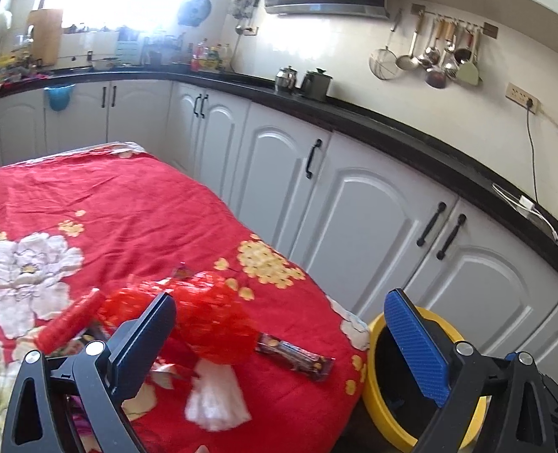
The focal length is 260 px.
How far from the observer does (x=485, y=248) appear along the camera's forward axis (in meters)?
0.448

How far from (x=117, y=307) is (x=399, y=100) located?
1265 mm

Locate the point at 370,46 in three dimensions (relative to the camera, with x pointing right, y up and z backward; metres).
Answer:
(0.462, 0.904, -0.990)

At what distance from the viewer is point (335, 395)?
7.97 inches

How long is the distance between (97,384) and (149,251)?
0.265 metres

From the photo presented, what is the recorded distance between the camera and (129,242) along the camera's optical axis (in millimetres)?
290

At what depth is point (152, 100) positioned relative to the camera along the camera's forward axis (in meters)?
1.316

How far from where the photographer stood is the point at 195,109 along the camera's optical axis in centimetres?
119.9

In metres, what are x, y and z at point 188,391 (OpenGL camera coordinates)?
(-0.074, -0.136, -0.169)

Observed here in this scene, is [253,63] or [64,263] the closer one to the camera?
[64,263]

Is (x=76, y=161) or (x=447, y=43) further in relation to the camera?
(x=447, y=43)

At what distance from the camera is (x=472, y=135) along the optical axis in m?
0.798

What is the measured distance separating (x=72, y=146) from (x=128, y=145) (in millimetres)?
1010

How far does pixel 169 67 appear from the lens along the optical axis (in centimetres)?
147.6

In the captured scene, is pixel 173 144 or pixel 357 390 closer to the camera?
pixel 357 390

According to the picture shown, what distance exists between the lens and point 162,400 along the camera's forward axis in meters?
0.156

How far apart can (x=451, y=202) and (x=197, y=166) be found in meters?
1.202

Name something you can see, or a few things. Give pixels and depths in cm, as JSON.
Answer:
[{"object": "red foil roll", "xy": [67, 318], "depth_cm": 15.4}, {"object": "dark glossy snack bar wrapper", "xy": [298, 356], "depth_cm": 21.6}, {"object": "red floral cloth", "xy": [110, 210], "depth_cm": 32.8}, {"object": "white crumpled tissue", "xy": [217, 402], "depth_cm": 14.6}]
